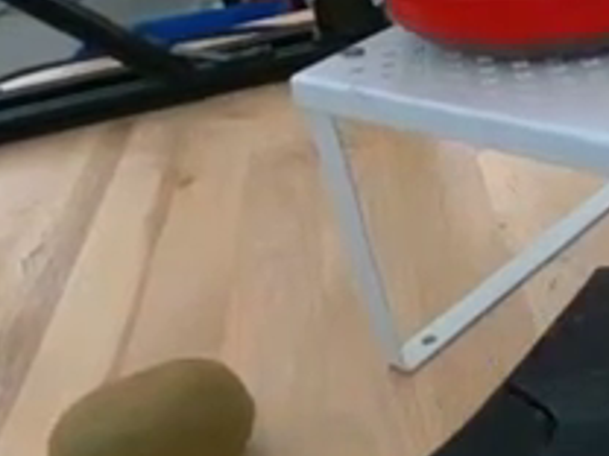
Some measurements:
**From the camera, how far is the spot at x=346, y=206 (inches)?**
14.5

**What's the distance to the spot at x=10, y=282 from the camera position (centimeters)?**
58.2

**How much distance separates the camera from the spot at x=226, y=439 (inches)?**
14.6

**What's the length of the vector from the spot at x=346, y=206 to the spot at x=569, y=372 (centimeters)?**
29.4

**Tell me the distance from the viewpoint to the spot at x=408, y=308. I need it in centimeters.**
44.6

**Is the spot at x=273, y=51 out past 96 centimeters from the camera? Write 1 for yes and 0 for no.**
0

